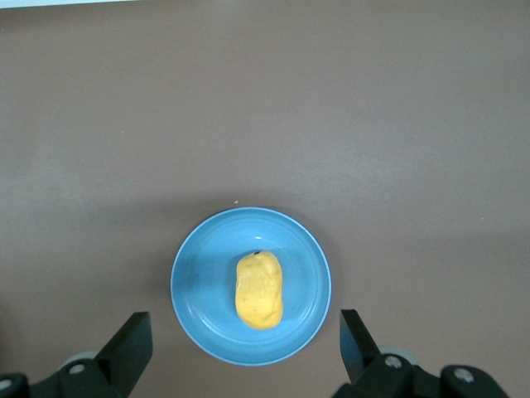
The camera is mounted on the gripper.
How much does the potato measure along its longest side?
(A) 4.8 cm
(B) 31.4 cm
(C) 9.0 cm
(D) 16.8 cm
(C)

